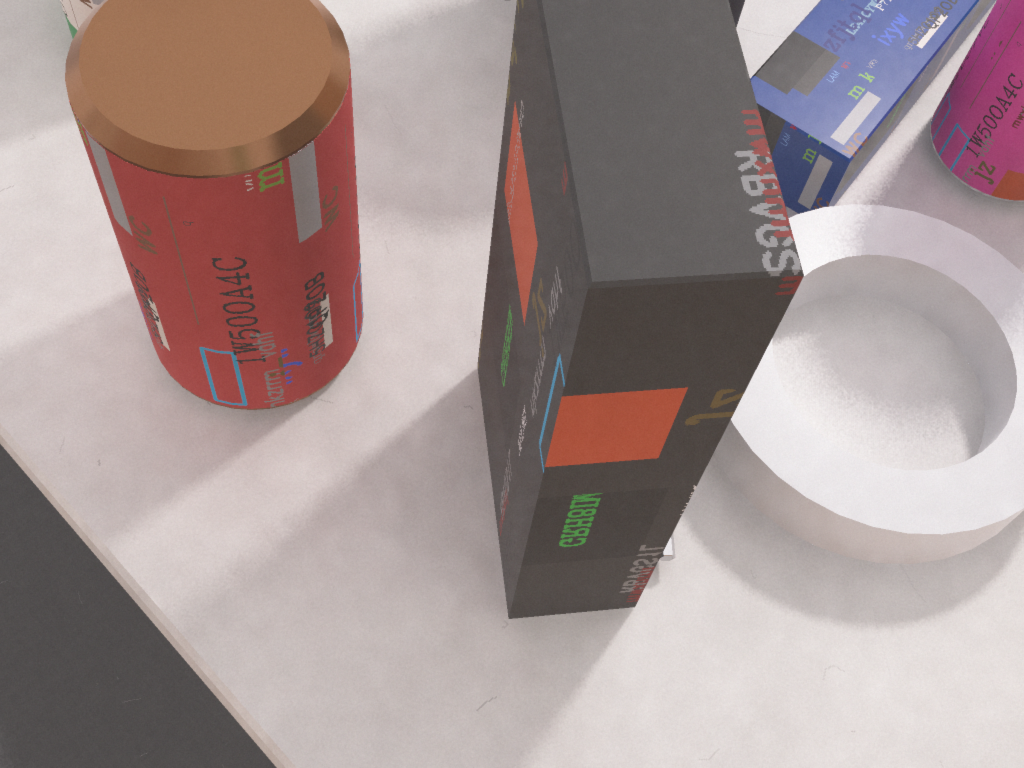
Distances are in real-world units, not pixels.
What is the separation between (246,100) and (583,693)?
18.3 centimetres

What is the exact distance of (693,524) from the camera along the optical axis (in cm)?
37.6

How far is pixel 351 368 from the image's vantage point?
0.393 m

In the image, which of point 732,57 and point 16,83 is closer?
point 732,57

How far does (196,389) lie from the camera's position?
374 millimetres

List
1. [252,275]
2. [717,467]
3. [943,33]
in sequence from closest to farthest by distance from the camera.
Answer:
1. [252,275]
2. [717,467]
3. [943,33]

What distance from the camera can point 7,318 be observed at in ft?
1.285

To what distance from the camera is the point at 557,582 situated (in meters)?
0.333

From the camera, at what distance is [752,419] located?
0.367m

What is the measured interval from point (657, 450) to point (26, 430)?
0.207m

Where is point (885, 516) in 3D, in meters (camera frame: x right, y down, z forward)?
(0.107, 0.038, 0.356)

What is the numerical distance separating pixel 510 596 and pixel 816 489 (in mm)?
93

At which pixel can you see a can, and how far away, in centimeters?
[228,186], 28.3 centimeters

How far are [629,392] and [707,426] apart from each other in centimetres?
2.6

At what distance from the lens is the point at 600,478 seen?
0.275 m

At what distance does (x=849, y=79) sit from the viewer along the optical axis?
16.48 inches

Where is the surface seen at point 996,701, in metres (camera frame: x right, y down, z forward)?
(0.139, 0.091, 0.357)

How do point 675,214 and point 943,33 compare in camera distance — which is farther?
point 943,33
